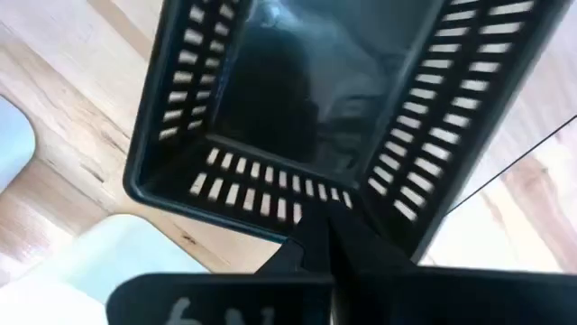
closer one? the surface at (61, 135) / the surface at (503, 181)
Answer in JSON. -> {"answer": "surface at (61, 135)"}
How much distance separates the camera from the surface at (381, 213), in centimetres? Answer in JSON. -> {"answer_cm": 16.4}
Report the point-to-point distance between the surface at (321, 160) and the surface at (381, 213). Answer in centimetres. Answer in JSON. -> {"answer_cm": 5.2}
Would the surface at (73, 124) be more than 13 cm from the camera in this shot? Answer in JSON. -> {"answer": true}
